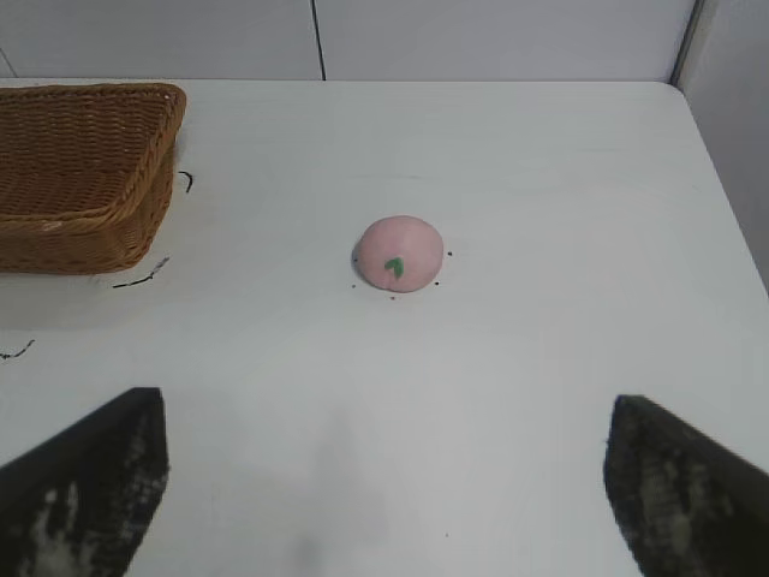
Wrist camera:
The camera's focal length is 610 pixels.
Question: What distance separates the peach seen at (403, 253) from the camera? Use centimeters.
Answer: 46.1

Question: Grasp planning: width of the peach seen at (403, 253)? Use centimeters.
Answer: 6.7

